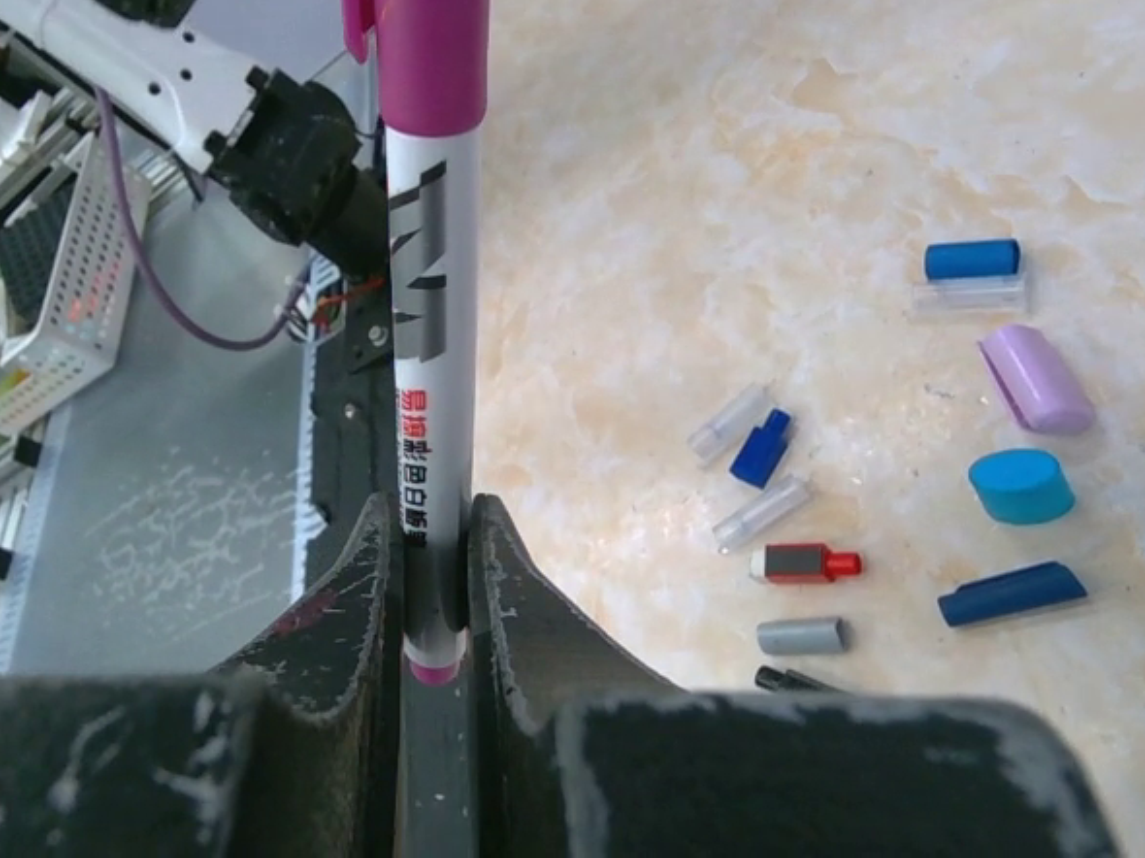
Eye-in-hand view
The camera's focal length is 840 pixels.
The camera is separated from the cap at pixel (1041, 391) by 28.5cm.
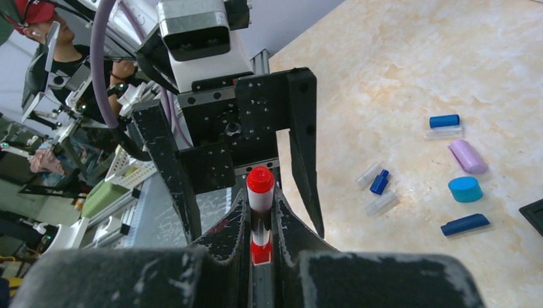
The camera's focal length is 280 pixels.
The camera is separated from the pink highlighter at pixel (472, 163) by 29.3cm.
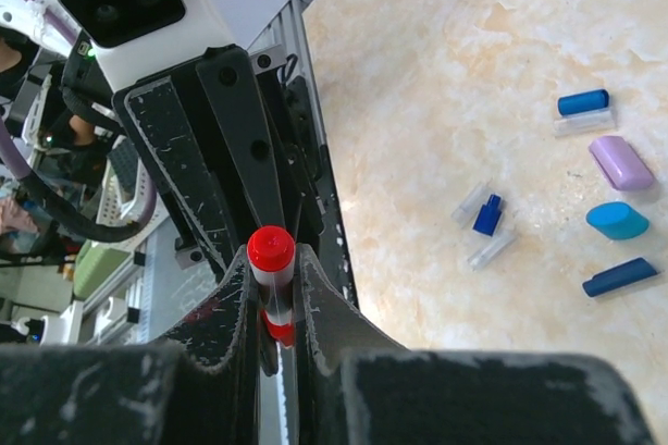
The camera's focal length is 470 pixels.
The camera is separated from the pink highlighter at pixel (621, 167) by 30.7cm.
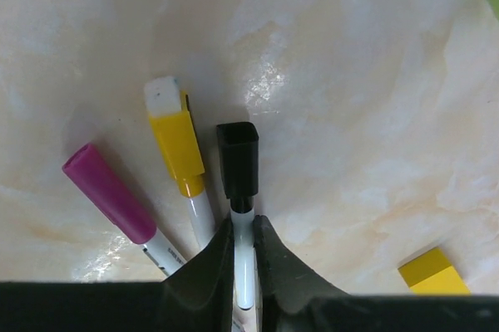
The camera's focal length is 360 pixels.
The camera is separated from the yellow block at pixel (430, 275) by 18.5cm.
